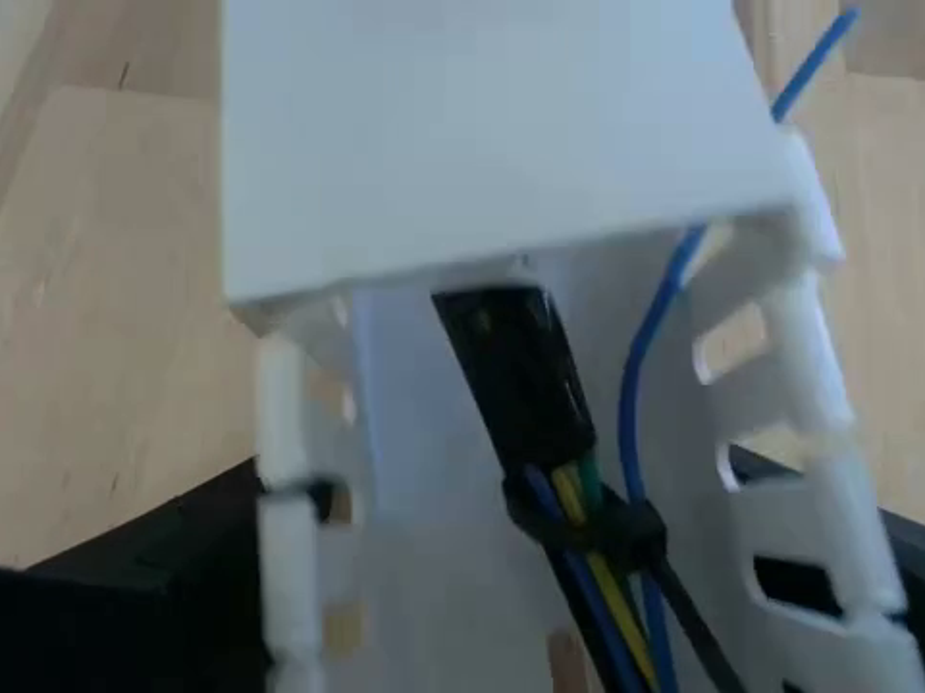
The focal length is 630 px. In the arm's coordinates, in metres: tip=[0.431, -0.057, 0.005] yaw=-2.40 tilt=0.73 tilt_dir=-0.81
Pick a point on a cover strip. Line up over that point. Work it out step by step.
Cover strip: pixel (484, 133)
Spot straight below the gripper: (508, 462)
Offset right in the picture ≈ -0.005 m
Offset up in the picture ≈ 0.022 m
Picture right, in the arm's axes = (cos(yaw), sin(yaw)) = (cos(-2.40), sin(-2.40)) = (-0.737, -0.675)
Picture up, in the arm's axes = (-sin(yaw), cos(yaw)) = (0.675, -0.737)
Move = offset right × picture right + offset up × picture up = -0.005 × (-0.737, -0.675) + 0.022 × (0.675, -0.737) = (0.019, -0.013) m
Goal = tip + move = (0.431, -0.057) + (0.019, -0.013) = (0.450, -0.070) m
Distance to move = √(0.019² + (-0.013)²) = 0.023 m
Lined up before the move (within 0.02 m)? 0.023 ≥ 0.02, so no
